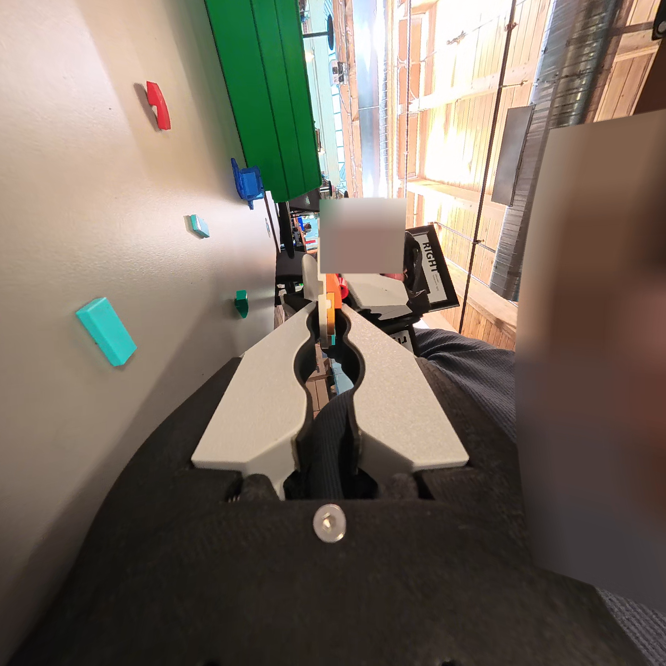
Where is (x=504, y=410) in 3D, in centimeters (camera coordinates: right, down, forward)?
(16.2, 7.3, 26.3)

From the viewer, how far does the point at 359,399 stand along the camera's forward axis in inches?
3.13

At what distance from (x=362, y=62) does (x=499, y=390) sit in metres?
6.670

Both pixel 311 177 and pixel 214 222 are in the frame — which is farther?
pixel 311 177

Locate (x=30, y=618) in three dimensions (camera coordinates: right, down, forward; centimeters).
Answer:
(-4.9, 4.6, 4.5)

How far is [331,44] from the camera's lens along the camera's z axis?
4.493 m

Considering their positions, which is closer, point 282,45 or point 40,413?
point 40,413

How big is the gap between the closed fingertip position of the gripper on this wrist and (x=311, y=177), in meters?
0.331

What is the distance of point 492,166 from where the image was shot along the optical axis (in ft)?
11.512

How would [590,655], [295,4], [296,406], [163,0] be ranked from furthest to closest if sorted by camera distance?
[295,4] > [163,0] > [296,406] > [590,655]

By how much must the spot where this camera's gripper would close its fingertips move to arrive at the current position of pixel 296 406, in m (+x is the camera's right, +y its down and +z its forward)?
(-0.010, 0.035, -0.075)

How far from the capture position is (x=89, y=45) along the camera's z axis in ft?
0.294

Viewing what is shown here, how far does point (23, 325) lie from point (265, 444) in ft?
0.173

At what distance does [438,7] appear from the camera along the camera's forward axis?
4107 mm

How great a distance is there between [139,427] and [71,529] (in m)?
0.027

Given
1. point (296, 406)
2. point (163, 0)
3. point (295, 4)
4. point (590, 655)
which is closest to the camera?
point (590, 655)

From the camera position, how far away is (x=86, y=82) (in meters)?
0.084

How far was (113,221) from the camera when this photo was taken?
0.085 metres

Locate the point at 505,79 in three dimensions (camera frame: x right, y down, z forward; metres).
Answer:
(1.720, -2.521, 2.780)

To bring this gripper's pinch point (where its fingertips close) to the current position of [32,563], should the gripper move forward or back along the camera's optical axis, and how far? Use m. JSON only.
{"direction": "back", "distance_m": 0.105}

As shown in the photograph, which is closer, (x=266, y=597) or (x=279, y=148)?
(x=266, y=597)

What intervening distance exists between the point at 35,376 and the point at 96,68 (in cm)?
10.4

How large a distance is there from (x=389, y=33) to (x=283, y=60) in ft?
19.635

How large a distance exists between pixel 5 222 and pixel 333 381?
10.996 feet

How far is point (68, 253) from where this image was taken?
0.066 metres

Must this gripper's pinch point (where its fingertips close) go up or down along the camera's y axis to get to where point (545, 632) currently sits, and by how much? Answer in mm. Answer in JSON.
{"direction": "down", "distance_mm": 57}

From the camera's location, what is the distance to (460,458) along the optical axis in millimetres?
65
